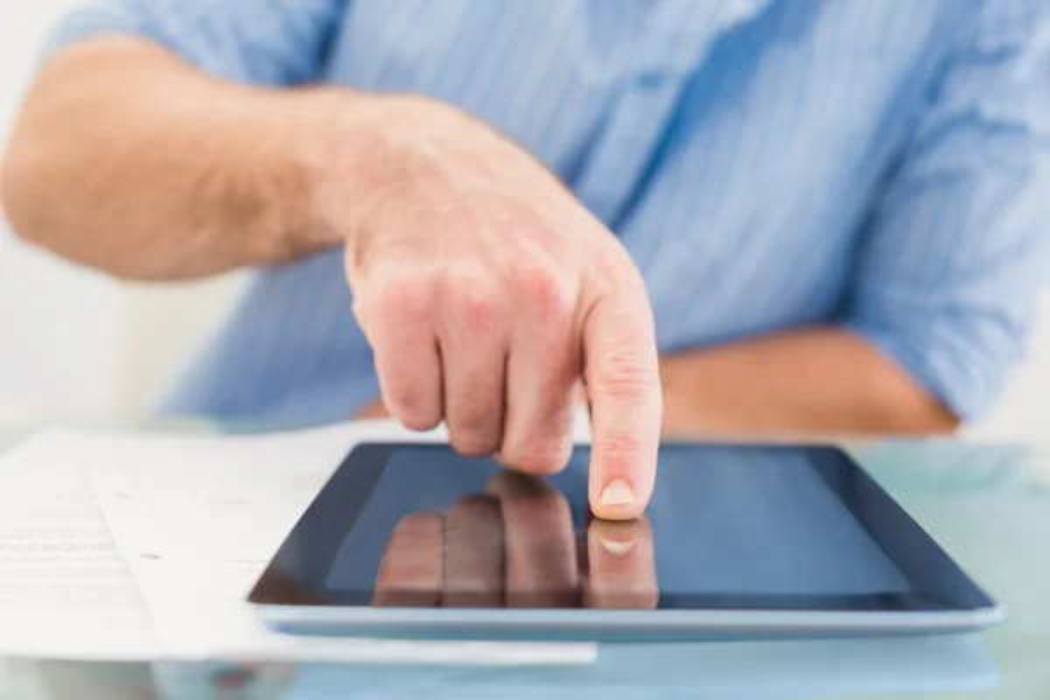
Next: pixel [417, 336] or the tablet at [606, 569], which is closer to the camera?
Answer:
Looks like the tablet at [606, 569].
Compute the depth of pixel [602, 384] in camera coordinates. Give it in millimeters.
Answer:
Maybe 419 mm.
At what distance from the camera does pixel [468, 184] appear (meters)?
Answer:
Pixel [468, 184] sits about 0.460 m away.
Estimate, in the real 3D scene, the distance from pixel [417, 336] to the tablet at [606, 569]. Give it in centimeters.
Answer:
About 9.8 cm, straight-line.
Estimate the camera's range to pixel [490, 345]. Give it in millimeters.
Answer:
432 mm, roughly.
